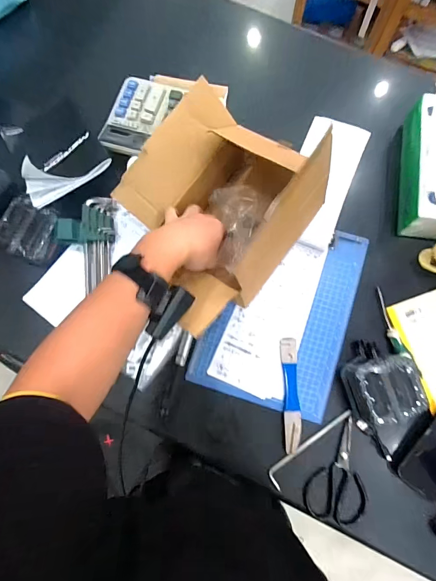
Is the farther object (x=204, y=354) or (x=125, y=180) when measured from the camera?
(x=204, y=354)

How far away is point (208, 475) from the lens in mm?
505

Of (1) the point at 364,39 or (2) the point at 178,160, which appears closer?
(2) the point at 178,160

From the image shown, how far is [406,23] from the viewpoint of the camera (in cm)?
158.6

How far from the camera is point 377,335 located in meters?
0.537

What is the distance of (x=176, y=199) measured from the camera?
51.2cm

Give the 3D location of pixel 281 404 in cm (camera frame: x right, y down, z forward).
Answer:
(9.9, 18.0, 51.9)

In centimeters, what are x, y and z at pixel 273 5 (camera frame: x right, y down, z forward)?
(29.4, -149.8, 188.4)

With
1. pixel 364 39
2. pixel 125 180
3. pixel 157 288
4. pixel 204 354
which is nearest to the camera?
pixel 157 288

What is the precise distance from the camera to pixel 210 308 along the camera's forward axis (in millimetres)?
442

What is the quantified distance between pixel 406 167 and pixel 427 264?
0.540ft

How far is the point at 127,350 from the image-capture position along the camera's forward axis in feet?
1.176

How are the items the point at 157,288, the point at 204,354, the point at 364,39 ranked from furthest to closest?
1. the point at 364,39
2. the point at 204,354
3. the point at 157,288

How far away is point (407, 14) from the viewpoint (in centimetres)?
154.4

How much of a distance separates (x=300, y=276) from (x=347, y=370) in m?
0.168

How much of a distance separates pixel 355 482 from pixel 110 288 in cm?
45.8

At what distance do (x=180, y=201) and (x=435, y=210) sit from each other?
0.379 metres

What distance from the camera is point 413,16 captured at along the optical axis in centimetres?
155.0

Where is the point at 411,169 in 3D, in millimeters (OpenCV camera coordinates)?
(309, -192, 554)

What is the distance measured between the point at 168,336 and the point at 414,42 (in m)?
1.865

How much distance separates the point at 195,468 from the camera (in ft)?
1.665

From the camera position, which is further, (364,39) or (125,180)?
(364,39)

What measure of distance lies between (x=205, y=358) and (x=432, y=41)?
1.848m
